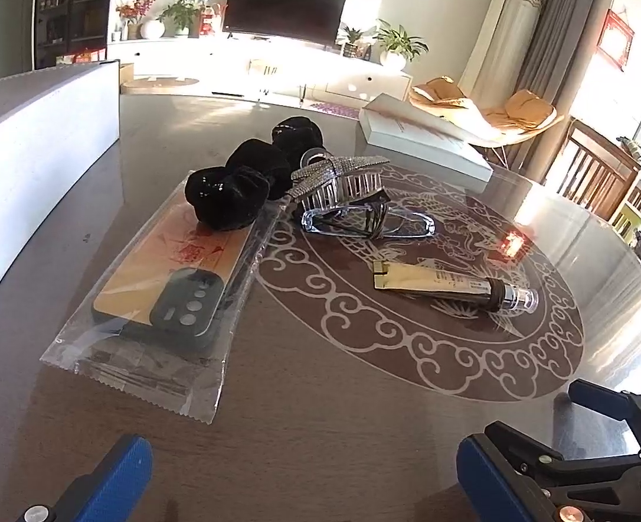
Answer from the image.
Input: Depth check: which is nearer the camera, the gold tube or the point at (265,374)?
Output: the point at (265,374)
Input: What depth does the camera see the point at (603,280) at, in cm? Round it.
Output: 40 cm
Input: What's the distance to the flat white box at (424,142) from the camera position, in cm? Round it.
Output: 50 cm
Input: How distant is the bagged phone case at (170,301) from the point at (455,332), in cm? Round it.
Output: 18 cm
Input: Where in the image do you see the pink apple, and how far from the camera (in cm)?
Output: not in view
Input: Estimate the distance between the camera and the brown table at (311,425). Report lengths in cm. Round it.
Output: 16 cm
